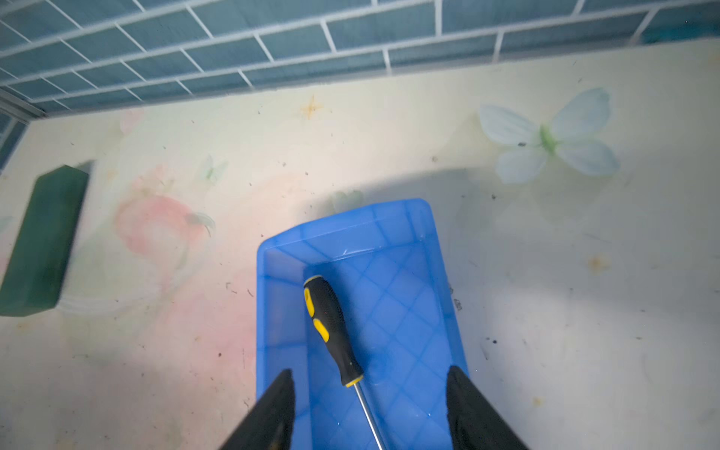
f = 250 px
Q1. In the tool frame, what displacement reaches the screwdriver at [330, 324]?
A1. 25 mm to the left, 61 mm down, 86 mm forward.

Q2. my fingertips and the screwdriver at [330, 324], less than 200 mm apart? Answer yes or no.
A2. Yes.

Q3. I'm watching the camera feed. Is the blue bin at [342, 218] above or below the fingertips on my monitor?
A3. Above.

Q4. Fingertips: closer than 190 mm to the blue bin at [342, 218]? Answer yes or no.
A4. Yes.

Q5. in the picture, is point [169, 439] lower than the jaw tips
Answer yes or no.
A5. Yes.

